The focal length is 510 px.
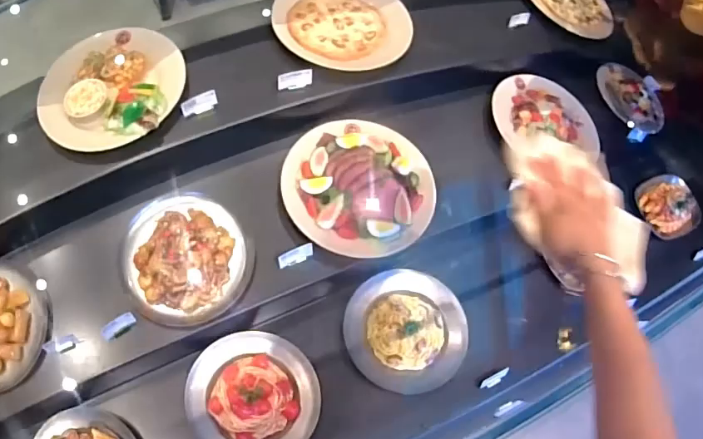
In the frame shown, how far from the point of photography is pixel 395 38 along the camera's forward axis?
95.1 centimetres

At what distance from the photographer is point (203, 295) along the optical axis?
792 mm

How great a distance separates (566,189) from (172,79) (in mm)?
653

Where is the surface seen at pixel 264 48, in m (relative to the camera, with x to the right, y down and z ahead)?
(-0.155, -0.317, 0.889)

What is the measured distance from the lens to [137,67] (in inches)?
31.57

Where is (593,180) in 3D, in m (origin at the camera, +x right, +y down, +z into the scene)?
(0.271, -0.055, 0.533)

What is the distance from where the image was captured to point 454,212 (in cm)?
217.9

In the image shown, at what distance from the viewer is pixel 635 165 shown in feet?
3.84

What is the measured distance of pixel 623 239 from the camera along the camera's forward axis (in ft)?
1.66

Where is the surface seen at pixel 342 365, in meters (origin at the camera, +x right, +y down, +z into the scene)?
(-0.016, 0.257, 0.874)

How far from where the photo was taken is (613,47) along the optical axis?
1191mm

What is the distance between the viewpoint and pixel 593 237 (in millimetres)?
469

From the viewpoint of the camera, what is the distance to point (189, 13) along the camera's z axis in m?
2.02

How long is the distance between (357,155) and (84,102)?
1.570 ft
